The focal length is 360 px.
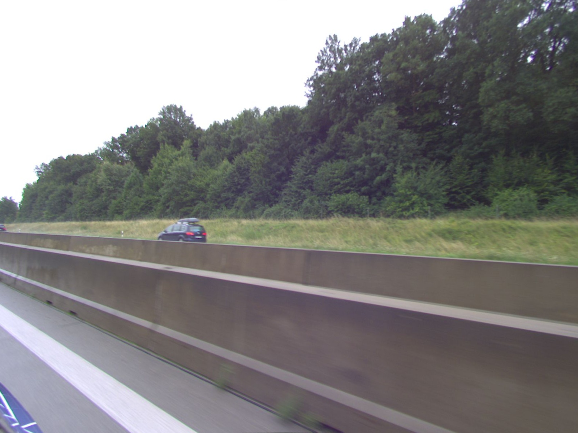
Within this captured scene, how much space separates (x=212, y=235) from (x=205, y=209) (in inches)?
1533

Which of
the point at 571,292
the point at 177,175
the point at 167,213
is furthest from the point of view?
the point at 167,213

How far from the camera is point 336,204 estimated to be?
144 ft

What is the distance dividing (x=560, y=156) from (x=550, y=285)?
4211 centimetres

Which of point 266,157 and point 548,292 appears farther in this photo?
point 266,157

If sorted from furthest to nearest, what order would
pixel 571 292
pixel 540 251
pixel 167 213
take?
pixel 167 213 → pixel 540 251 → pixel 571 292

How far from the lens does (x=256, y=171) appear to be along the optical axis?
56700mm

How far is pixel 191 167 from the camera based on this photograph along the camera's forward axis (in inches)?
2695

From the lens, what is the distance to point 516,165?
35313 mm

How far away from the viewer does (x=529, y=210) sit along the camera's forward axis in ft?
107

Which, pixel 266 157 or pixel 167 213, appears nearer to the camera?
pixel 266 157

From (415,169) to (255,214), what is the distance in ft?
77.9

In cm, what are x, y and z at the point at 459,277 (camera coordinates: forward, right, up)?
(475, 223, -78)

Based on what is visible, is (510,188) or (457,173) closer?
(510,188)

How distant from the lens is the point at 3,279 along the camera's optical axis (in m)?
8.87

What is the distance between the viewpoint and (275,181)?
2237 inches

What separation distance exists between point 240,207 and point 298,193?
1024 centimetres

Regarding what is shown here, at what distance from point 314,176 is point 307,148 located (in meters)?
6.48

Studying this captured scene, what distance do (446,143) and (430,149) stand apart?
192 centimetres

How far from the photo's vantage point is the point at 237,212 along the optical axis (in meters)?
57.9

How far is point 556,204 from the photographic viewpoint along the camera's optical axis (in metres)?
31.8

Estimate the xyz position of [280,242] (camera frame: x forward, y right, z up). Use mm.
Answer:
(33342, -779, -2308)

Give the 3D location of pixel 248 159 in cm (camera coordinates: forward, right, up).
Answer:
(6235, -701, 963)
